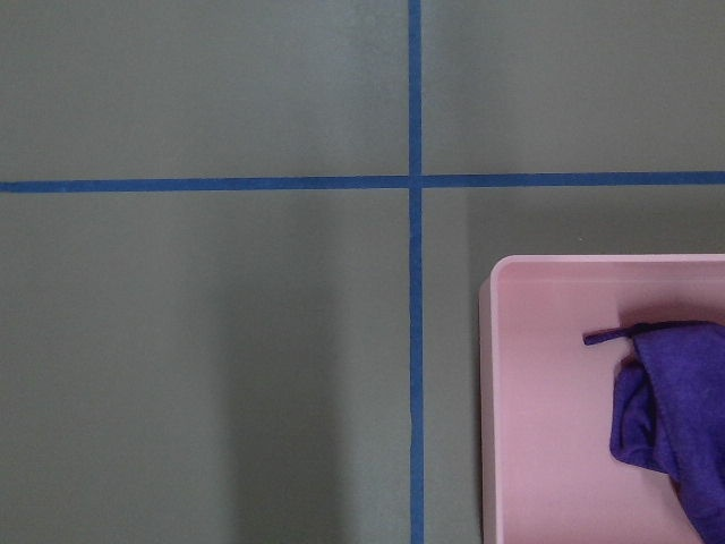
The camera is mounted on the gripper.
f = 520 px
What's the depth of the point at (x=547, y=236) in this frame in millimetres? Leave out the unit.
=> 409
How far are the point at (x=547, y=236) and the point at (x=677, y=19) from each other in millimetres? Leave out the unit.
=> 201
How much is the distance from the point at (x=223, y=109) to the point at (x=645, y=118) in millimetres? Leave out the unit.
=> 336
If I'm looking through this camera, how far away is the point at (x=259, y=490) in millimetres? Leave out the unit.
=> 411
